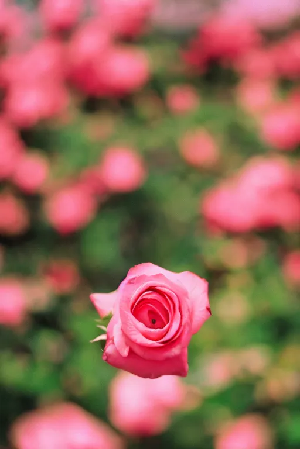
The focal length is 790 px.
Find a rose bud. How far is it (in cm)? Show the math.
Pixel: (153, 320)
Opposite edges: (122, 369), (184, 272)
Span in pixels = sqrt((184 - 122)^2 + (369 - 272)^2) = 115 px
Real span: about 7.1 cm
Distance = focal length * real span / span in pixels = 790 * 7.1 / 115 = 48.8 cm
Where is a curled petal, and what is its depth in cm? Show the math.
Pixel: (146, 364)
Opposite edges: (102, 357), (188, 368)
Span in pixels = sqrt((188 - 102)^2 + (368 - 357)^2) = 87 px
Real span: about 5.2 cm
Distance = focal length * real span / span in pixels = 790 * 5.2 / 87 = 47.2 cm
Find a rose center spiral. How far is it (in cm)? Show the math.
Pixel: (151, 313)
Opposite edges: (136, 304), (167, 322)
Span in pixels = sqrt((167 - 136)^2 + (322 - 304)^2) = 36 px
Real span: about 2.3 cm
Distance = focal length * real span / span in pixels = 790 * 2.3 / 36 = 50.5 cm
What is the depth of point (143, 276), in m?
0.49
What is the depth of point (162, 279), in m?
0.49
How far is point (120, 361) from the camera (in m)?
0.47
